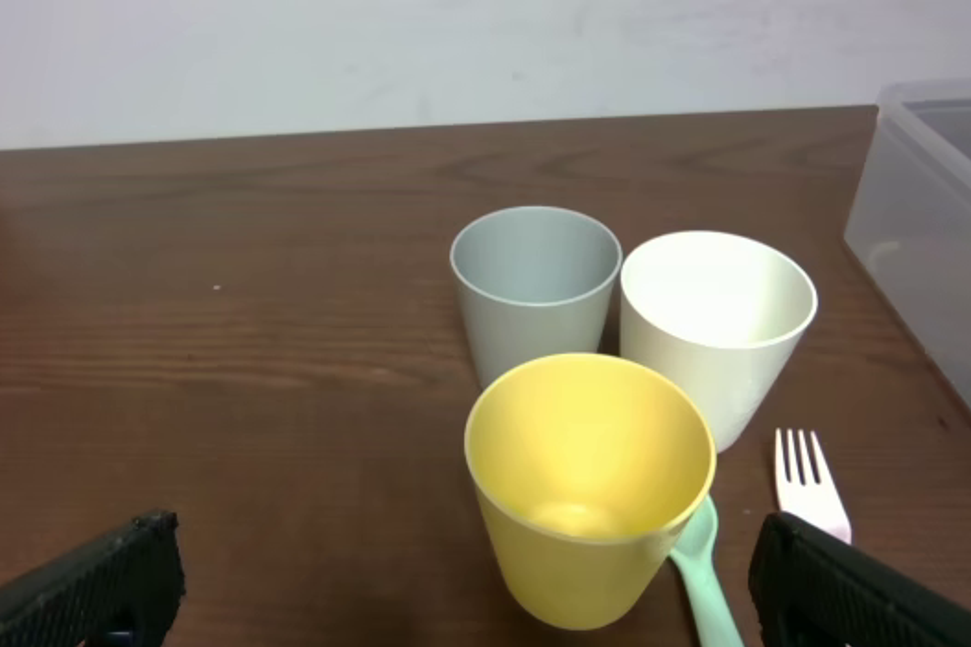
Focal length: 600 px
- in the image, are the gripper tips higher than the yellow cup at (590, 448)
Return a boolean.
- False.
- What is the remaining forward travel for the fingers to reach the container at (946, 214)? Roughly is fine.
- That'd be 22 cm.
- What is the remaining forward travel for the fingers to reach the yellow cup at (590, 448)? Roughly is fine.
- That'd be 12 cm.
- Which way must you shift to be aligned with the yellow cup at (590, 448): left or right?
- Right, I think.
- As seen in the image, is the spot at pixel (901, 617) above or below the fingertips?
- In the image, the spot at pixel (901, 617) is below the fingertips.
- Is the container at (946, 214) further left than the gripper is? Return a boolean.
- false
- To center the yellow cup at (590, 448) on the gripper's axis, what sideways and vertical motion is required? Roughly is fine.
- It's 5 cm to the right and 7 cm down in the gripper's frame.
